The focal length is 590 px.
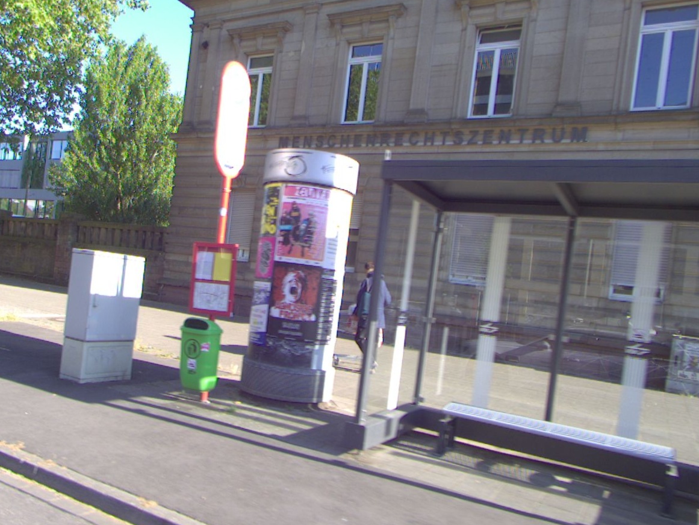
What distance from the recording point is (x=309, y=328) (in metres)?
6.63

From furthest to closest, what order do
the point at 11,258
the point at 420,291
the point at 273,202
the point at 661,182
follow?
the point at 11,258 > the point at 420,291 > the point at 273,202 > the point at 661,182

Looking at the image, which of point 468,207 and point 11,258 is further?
point 11,258

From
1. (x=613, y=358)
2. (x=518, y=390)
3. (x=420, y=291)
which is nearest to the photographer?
(x=518, y=390)

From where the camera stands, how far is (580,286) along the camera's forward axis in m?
13.4

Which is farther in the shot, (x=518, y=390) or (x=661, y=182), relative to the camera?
(x=518, y=390)

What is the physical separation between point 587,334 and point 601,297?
0.81 m

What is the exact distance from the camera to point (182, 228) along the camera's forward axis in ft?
60.3

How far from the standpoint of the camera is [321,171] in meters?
6.66

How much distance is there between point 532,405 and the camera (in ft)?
29.0

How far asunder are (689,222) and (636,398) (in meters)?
1.55

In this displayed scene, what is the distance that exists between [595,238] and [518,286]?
1.82m

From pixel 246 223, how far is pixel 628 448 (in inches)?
554

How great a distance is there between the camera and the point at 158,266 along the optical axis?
1878 centimetres

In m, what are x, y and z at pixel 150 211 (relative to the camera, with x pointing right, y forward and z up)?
(-12.68, 36.68, 3.09)

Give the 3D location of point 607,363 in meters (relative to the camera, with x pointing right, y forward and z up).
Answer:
(5.30, 12.95, -2.04)

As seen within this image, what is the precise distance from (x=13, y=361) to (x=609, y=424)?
25.7 feet

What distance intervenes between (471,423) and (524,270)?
849 centimetres

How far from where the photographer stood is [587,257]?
43.8 ft

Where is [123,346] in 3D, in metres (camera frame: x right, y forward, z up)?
(-2.69, 6.76, -0.95)

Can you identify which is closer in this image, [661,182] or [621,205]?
[661,182]

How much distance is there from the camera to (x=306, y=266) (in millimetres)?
6595

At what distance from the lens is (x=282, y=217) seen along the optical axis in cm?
670
